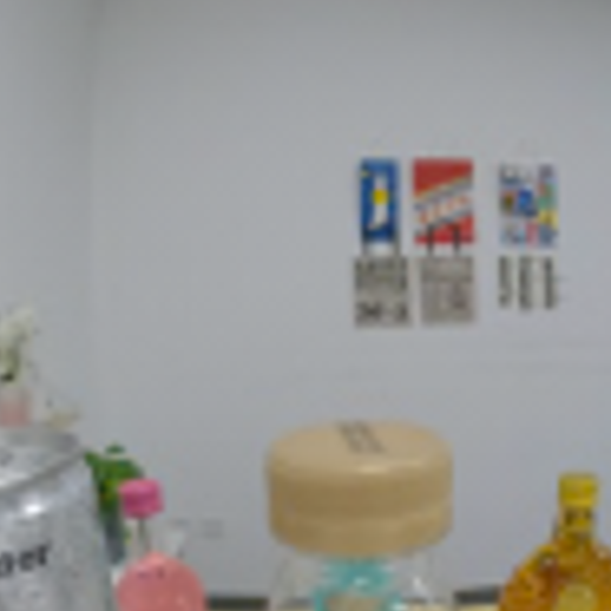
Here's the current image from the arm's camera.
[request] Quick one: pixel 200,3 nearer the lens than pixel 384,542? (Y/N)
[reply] N
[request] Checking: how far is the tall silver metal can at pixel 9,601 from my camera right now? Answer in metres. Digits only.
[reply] 0.10
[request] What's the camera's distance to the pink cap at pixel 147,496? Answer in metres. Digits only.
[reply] 0.23
